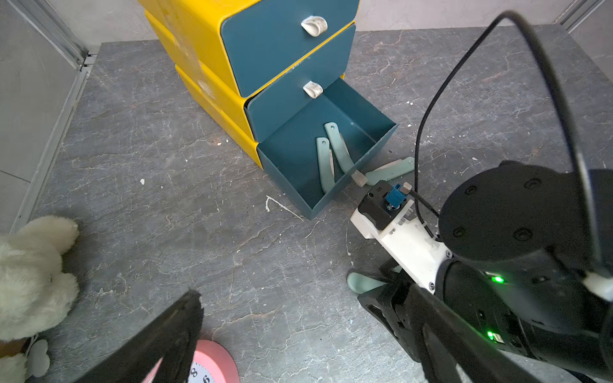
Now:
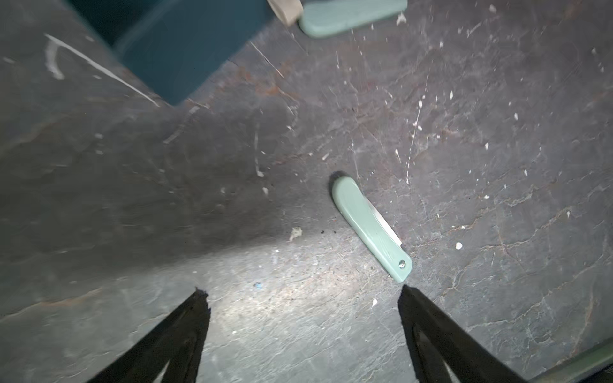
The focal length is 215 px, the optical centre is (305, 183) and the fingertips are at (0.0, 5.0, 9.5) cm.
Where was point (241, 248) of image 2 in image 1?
[341, 296]
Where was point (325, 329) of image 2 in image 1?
[395, 361]
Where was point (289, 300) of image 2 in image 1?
[370, 334]
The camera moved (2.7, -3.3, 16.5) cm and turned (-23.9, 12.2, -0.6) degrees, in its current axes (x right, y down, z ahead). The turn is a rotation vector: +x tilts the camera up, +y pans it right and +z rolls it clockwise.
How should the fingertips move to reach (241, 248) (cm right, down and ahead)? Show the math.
Same point in image 1: (341, 296)
Lens distortion: small
Without the rotation = (341, 296) rotated by (23.9, -12.2, 0.6) degrees = (292, 197)
Shift in x = 292 - 241 = 51 px
Pixels from centre = 292 - 305 = -13 px
Depth = (focal length * move right - pixels from centre * move ahead) / shift = (215 * 2.7 - (-13) * 16.5) / 51 = (580.5 - (-214.5)) / 51 = 795 / 51 = 15.6 cm
Right of the camera ~ -4.7 cm
Down from the camera ~ 4.4 cm
From the fingertips = (right, down, depth) - fingertips = (-4.7, 4.4, 15.6) - (0.0, 5.0, 9.5) = (-4.7, -0.6, 6.1) cm
Between the fingers? no
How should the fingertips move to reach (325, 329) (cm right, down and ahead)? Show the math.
Same point in image 1: (395, 361)
Lens distortion: small
Without the rotation = (395, 361) rotated by (23.9, -12.2, 0.6) degrees = (332, 239)
Shift in y = 239 - 329 = -90 px
Pixels from centre = 239 - 183 = 56 px
Depth = (focal length * move down - pixels from centre * move ahead) / shift = (215 * (-3.3) - 56 * 16.5) / (-90) = (-709.5 - 924) / (-90) = -1633.5 / (-90) = 18.1 cm
Right of the camera ~ 1.6 cm
Down from the camera ~ 11.6 cm
From the fingertips = (right, down, depth) - fingertips = (1.6, 11.6, 18.1) - (0.0, 5.0, 9.5) = (1.6, 6.6, 8.6) cm
Between the fingers? no
